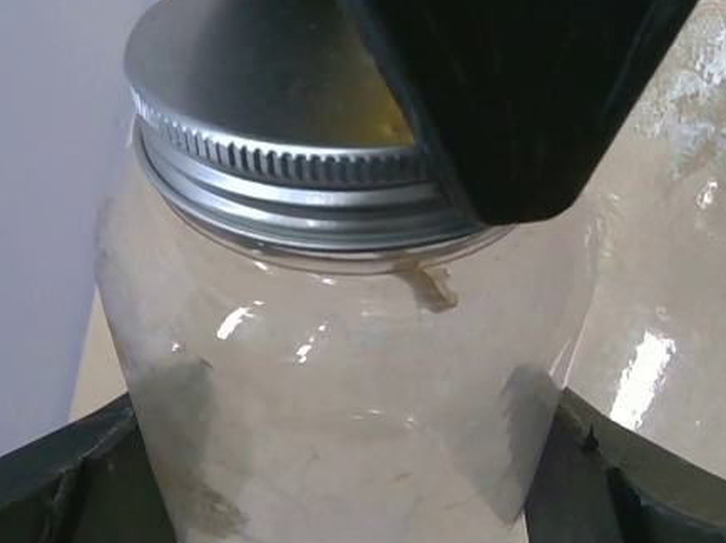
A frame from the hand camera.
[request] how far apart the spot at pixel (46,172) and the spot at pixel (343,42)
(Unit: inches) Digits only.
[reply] 20.9
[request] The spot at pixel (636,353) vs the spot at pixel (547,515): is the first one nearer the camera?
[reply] no
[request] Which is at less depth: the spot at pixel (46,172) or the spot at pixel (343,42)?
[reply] spot at pixel (343,42)
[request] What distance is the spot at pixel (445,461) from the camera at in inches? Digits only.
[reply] 3.6
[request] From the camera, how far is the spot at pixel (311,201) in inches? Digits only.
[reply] 2.4
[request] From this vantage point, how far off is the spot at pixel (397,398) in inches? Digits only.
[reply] 3.1
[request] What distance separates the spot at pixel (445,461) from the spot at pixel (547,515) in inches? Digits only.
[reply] 1.2
